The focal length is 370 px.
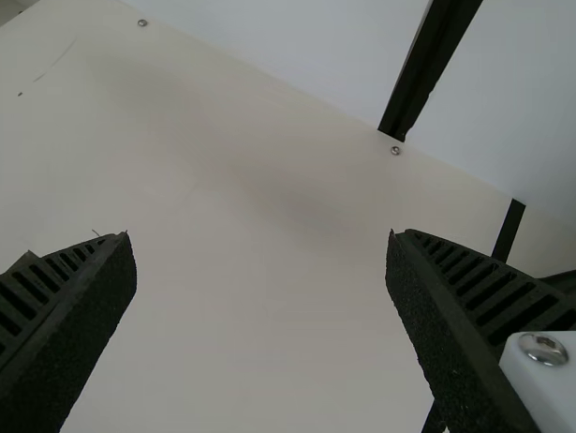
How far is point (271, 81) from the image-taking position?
1.753 ft

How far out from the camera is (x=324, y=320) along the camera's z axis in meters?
0.392

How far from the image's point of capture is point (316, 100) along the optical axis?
52.2 centimetres

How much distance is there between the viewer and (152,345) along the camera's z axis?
1.219ft

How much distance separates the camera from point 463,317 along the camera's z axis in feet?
0.243

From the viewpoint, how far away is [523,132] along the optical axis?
0.395 metres

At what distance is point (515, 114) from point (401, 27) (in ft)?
0.495

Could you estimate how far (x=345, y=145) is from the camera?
49.2cm

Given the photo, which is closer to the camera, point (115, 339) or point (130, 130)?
point (115, 339)

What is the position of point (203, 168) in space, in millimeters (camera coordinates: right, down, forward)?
(-106, -61, 465)

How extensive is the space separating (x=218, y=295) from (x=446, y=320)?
34.6 centimetres

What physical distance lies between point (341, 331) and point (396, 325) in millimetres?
61

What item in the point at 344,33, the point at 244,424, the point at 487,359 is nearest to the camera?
the point at 487,359

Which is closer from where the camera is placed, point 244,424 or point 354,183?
point 244,424

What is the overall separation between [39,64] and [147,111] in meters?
0.185

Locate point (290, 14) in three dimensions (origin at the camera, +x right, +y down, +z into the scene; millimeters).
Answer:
(3, -242, 438)

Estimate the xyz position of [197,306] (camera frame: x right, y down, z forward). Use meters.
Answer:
(-0.097, 0.095, 0.391)

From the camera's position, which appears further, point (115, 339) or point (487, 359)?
point (115, 339)

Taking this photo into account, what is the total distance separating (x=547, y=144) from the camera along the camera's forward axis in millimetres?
390

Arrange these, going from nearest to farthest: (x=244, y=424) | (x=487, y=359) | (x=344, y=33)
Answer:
1. (x=487, y=359)
2. (x=244, y=424)
3. (x=344, y=33)

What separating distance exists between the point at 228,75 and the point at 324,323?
37.1cm

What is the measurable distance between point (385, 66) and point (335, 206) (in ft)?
0.567

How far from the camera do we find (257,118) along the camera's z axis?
1.651ft
